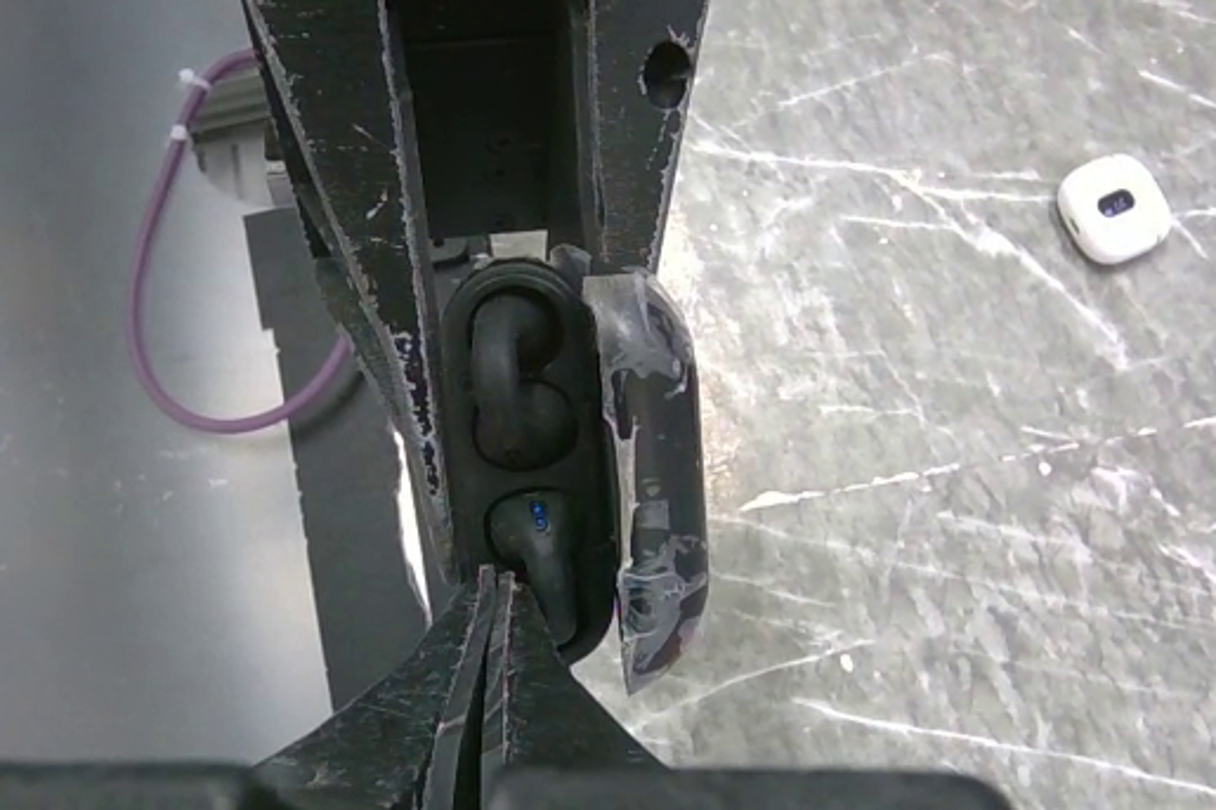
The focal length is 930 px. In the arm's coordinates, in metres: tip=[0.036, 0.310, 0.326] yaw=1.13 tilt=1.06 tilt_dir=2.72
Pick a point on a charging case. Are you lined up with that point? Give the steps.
Charging case: at (532, 430)
Spot straight below the gripper: (547, 639)
Offset right in the image ~ 0.006 m
Offset up in the image ~ 0.026 m
Image right, in the arm's axes = (cos(yaw), sin(yaw)) = (cos(1.13), sin(1.13)) = (0.427, 0.904)
Image up, in the arm's axes = (-sin(yaw), cos(yaw)) = (-0.904, 0.427)
Move = offset right * image right + offset up * image up = 0.006 * (0.427, 0.904) + 0.026 * (-0.904, 0.427) = (-0.021, 0.017) m
Goal = tip + move = (0.036, 0.310) + (-0.021, 0.017) = (0.015, 0.327) m
Length of the move = sqrt((-0.021)**2 + 0.017**2) = 0.027 m
Lined up (within 0.02 m)? 0.027 >= 0.02, so no
